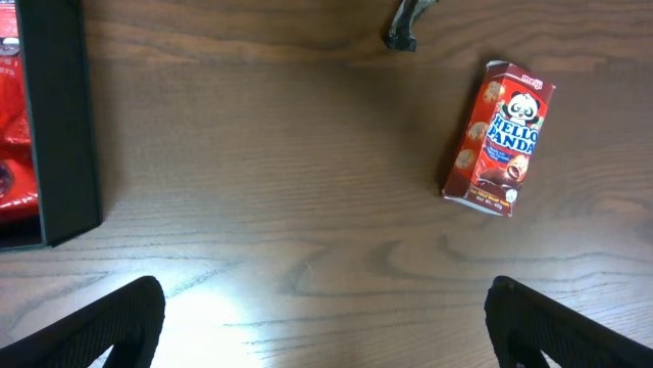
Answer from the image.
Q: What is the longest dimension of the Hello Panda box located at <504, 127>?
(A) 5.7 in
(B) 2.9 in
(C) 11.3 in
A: (A) 5.7 in
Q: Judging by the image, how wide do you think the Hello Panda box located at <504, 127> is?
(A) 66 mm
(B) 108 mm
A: (A) 66 mm
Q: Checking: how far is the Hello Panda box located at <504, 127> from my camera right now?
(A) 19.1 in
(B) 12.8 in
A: (B) 12.8 in
